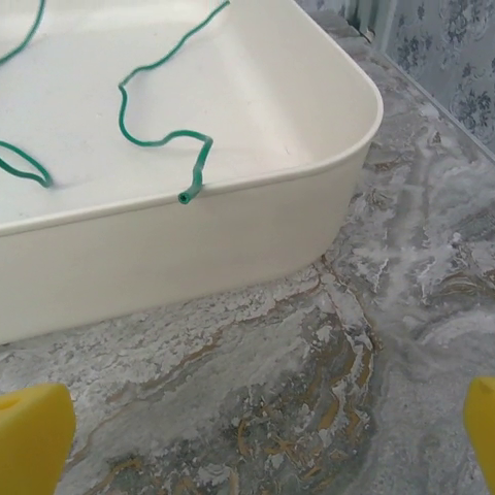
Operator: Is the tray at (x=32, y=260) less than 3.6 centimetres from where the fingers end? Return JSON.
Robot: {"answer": false}
